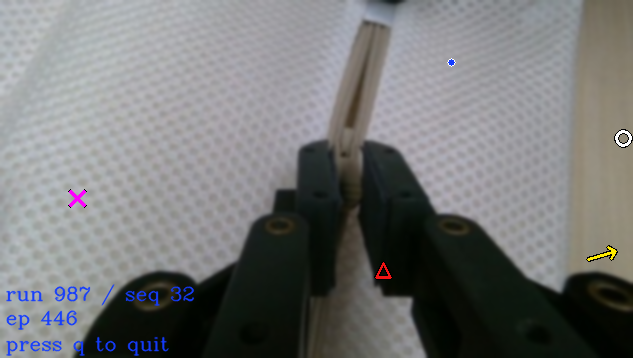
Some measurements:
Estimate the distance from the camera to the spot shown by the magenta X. about 11 centimeters
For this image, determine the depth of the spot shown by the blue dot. about 14 centimeters
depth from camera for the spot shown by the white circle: about 14 centimeters
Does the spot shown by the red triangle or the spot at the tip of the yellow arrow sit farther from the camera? the spot at the tip of the yellow arrow
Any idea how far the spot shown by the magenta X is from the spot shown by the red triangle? about 10 centimeters
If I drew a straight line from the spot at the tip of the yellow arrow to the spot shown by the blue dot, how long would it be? about 9 centimeters
